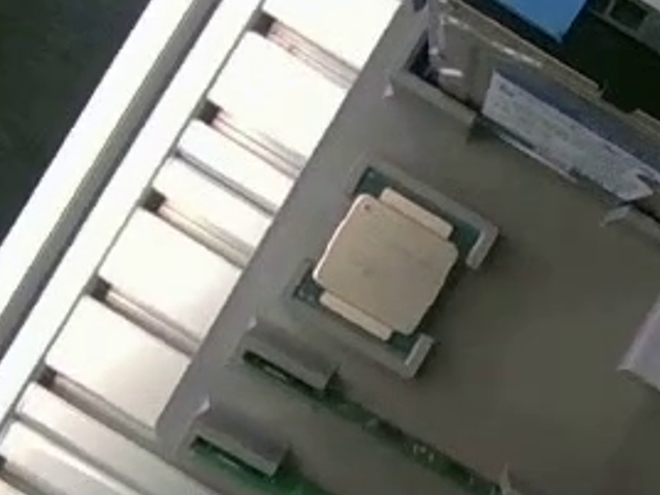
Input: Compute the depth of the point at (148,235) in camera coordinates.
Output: It's 389 millimetres away.
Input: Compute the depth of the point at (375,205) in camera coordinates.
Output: It's 356 millimetres away.
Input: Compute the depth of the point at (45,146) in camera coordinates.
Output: It's 1295 millimetres away.
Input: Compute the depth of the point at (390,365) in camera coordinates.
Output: It's 357 millimetres away.
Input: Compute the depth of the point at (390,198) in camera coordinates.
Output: It's 357 millimetres away.
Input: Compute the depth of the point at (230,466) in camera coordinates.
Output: It's 352 millimetres away.
